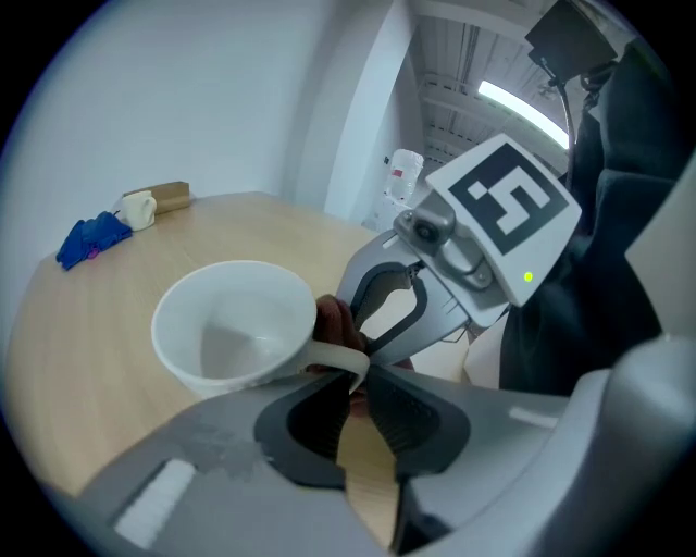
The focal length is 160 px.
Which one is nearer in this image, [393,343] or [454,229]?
[454,229]

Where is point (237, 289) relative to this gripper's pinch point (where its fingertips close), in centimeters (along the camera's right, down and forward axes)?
(-9.9, -4.5, 1.0)

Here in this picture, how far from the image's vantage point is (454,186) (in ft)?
0.269

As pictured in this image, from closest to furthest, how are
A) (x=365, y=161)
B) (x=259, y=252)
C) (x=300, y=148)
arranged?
(x=259, y=252)
(x=300, y=148)
(x=365, y=161)

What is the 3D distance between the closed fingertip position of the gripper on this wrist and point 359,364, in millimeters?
8

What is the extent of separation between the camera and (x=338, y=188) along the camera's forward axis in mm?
1021

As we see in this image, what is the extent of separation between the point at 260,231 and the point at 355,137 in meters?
0.972

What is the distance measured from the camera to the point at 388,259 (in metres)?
0.121

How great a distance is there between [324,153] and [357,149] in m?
0.284

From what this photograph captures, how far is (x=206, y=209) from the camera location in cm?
42.1

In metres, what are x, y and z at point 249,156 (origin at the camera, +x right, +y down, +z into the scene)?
(-0.468, -0.588, 0.597)

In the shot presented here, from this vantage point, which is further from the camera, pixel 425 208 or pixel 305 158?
pixel 305 158

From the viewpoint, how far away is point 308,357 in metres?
0.098

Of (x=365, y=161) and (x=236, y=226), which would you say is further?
(x=365, y=161)

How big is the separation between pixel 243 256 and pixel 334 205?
940 millimetres

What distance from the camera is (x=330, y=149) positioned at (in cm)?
80.8

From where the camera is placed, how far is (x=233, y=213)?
0.433 m

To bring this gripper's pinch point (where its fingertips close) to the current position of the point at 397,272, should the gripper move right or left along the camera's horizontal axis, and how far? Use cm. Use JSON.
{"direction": "right", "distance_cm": 2.9}

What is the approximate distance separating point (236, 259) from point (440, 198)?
315 mm

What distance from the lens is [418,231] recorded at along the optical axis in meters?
0.099

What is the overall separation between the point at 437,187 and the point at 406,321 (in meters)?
0.092

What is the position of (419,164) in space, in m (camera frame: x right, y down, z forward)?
(0.496, -0.813, 0.964)

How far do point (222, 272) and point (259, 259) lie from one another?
0.182 m

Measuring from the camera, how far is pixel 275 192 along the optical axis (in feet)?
2.788

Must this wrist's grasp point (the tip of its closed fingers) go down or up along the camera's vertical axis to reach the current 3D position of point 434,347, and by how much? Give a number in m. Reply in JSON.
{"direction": "down", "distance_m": 0.045}

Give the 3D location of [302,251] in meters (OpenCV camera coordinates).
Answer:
(-0.099, -0.061, 0.344)

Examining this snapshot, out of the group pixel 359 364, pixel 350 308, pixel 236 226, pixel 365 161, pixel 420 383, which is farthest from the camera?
pixel 365 161
